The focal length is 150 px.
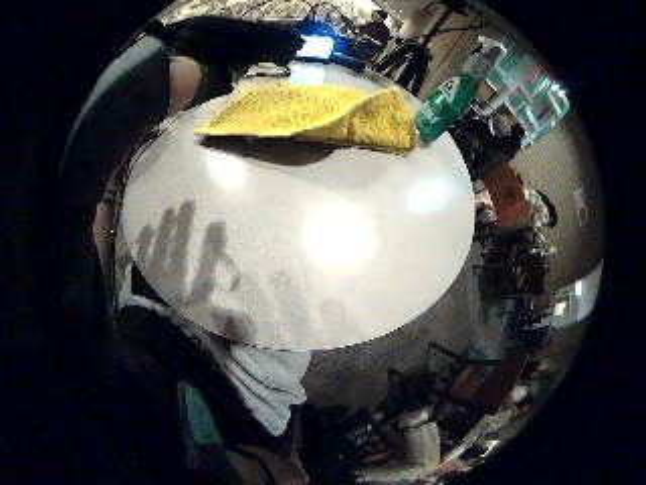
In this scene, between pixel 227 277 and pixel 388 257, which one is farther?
pixel 388 257

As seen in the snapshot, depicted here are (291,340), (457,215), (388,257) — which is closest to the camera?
(291,340)

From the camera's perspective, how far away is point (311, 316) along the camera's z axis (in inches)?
4.54

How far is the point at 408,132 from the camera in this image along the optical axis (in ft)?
0.57

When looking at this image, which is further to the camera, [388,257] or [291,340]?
[388,257]

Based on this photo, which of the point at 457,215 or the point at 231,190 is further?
the point at 457,215

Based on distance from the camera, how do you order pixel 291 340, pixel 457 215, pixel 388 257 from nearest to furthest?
pixel 291 340
pixel 388 257
pixel 457 215

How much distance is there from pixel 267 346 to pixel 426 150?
1.213ft

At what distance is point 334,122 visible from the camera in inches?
4.69

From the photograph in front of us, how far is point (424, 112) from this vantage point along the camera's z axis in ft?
0.71

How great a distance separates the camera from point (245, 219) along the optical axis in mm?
123

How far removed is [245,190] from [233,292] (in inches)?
3.55

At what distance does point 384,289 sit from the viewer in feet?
0.45

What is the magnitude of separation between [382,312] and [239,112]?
25.9 cm

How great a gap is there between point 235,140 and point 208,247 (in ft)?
0.41

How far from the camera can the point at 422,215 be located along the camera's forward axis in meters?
0.18

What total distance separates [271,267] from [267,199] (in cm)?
6.2

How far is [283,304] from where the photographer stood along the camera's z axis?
0.369 ft

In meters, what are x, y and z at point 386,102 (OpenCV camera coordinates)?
(0.076, -0.171, 0.149)

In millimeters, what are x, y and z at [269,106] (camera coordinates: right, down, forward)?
(-64, -139, 128)

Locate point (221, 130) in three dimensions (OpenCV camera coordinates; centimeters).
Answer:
(-11.5, -11.1, 12.1)

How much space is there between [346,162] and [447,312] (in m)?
1.37

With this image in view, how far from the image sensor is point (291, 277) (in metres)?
0.12
